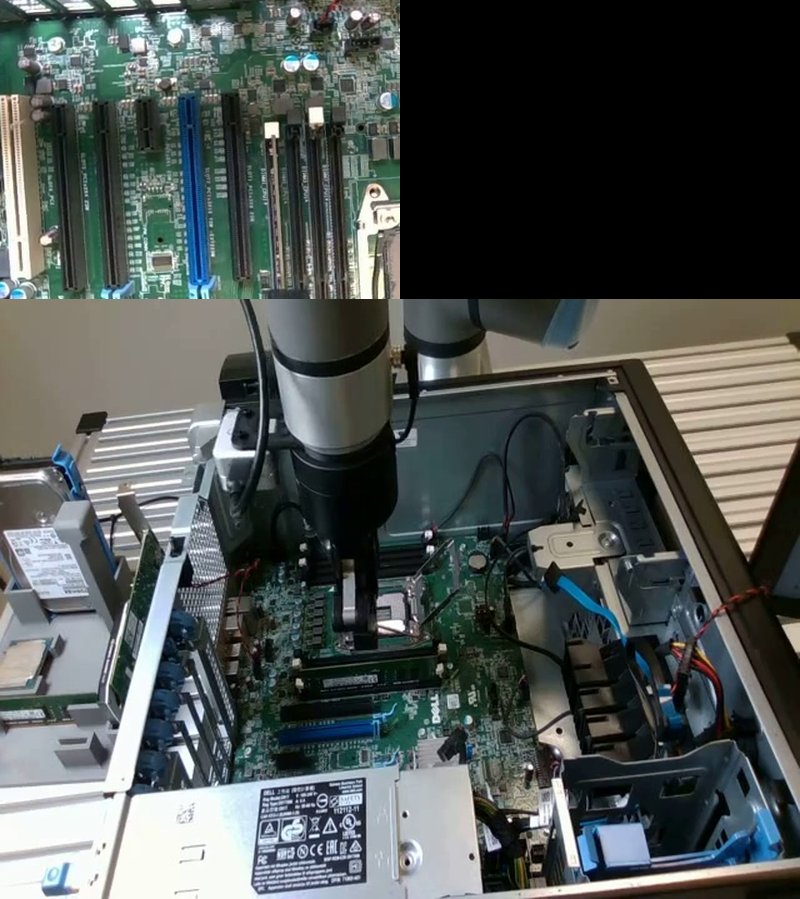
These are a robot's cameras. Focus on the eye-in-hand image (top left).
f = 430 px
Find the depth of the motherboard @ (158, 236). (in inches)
Its depth is about 8.6 in.

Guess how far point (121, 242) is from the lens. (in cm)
Estimated at 21.5 cm.

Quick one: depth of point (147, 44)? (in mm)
About 216 mm.

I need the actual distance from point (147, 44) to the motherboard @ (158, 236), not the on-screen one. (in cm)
Roughly 9.6 cm.

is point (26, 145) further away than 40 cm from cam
no

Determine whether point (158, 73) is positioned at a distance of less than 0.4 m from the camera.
yes

